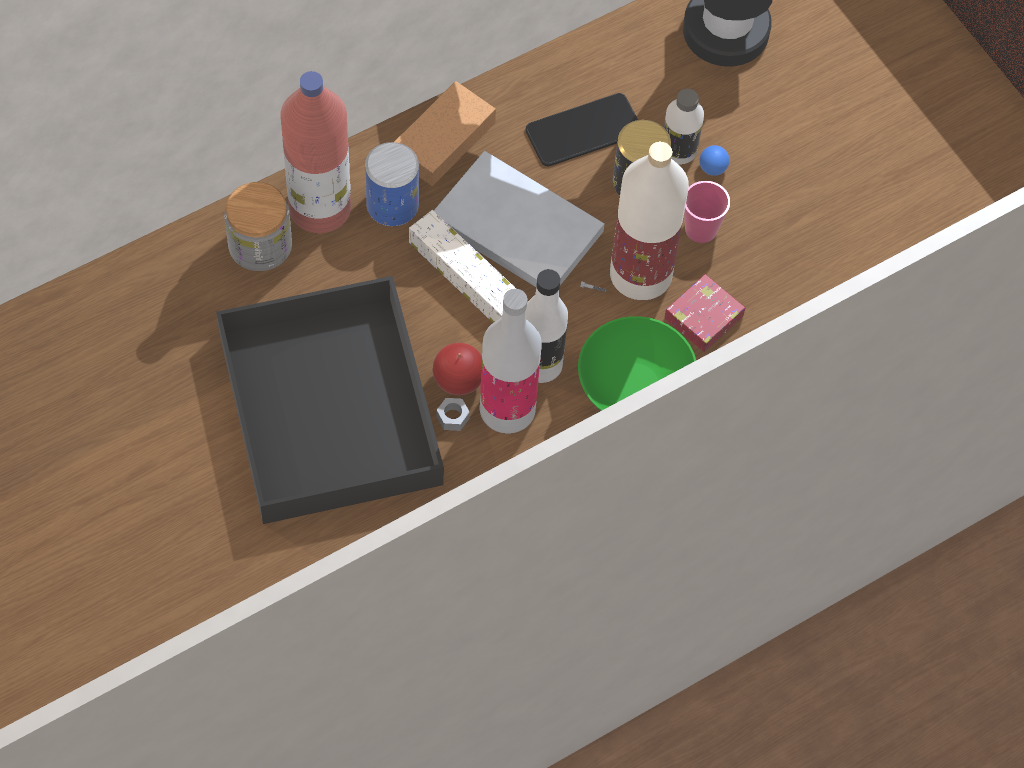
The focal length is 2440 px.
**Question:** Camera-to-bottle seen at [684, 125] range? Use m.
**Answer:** 3.42 metres

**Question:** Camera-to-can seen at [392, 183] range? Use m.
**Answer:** 3.34 metres

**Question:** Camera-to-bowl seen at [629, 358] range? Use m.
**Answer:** 3.35 metres

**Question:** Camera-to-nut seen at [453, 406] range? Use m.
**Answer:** 3.30 metres

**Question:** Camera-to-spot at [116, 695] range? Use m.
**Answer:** 2.71 metres

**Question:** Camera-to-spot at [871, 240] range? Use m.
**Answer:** 3.45 metres

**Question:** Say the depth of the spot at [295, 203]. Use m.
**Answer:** 3.38 metres

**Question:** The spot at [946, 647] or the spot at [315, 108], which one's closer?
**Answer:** the spot at [315, 108]

